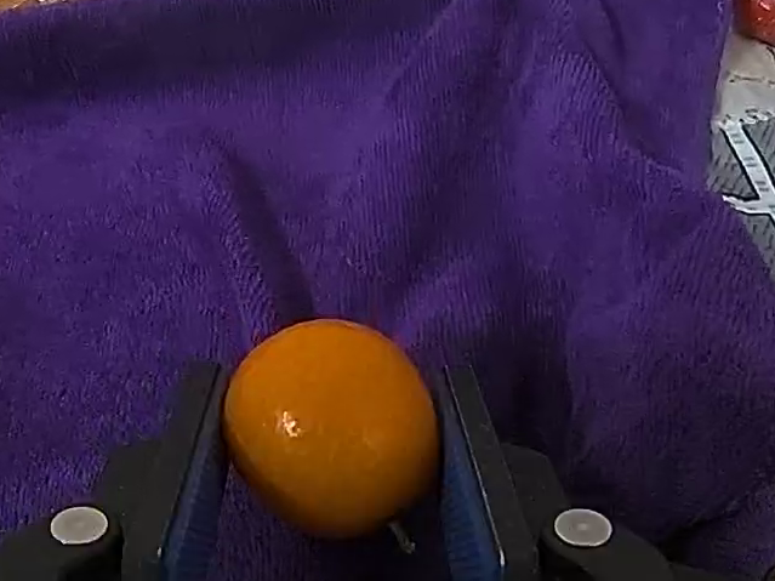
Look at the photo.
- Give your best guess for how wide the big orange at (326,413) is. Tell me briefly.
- Looks like 2.9 cm.
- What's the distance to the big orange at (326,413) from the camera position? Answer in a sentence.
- Its depth is about 9.8 cm.
